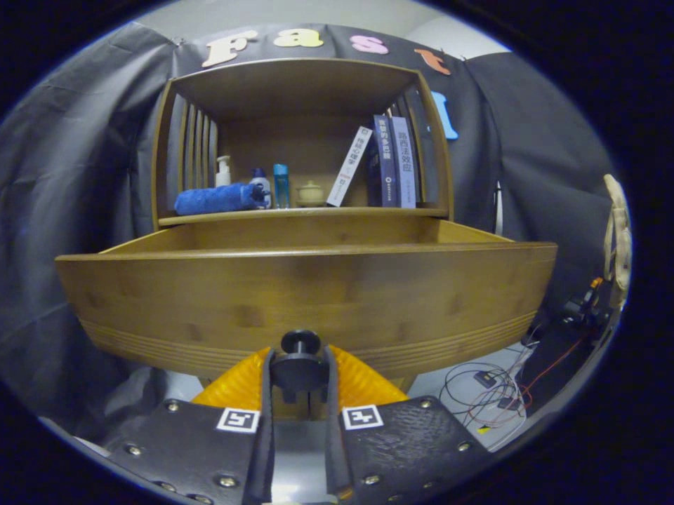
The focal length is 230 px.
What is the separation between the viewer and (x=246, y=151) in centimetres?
62.0

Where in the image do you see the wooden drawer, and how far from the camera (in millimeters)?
(303, 294), 145 millimeters

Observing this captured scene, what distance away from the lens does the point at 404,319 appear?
16.3 centimetres

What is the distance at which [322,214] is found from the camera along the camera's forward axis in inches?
14.48

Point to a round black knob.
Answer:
(300, 343)

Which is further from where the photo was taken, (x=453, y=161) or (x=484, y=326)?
(x=453, y=161)

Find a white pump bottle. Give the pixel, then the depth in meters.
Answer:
[222,170], 0.541 meters

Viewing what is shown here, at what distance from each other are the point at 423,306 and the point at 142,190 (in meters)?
0.890

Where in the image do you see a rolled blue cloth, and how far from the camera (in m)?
(215, 199), 0.374 m

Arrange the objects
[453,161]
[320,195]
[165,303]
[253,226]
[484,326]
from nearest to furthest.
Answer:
[165,303] < [484,326] < [253,226] < [320,195] < [453,161]

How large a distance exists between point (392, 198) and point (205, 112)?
1.910 ft

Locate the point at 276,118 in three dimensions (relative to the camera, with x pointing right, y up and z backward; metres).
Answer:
(-0.174, 0.506, -0.608)

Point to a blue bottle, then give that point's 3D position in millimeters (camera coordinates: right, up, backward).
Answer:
(281,186), at (-146, 208, -586)

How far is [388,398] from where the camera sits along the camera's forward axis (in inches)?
3.22

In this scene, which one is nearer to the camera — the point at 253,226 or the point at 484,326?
the point at 484,326

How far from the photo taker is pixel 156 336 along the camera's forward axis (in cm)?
13.5

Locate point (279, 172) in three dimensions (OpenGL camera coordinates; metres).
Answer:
(-0.148, 0.249, -0.568)

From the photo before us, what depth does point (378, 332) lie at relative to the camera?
161mm

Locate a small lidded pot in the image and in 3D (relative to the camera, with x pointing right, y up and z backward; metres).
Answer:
(309, 193), at (-0.067, 0.179, -0.582)

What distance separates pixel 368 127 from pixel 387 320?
0.573 meters

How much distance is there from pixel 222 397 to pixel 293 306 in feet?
0.270

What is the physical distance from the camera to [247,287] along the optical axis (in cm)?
14.0

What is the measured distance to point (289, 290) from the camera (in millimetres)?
143
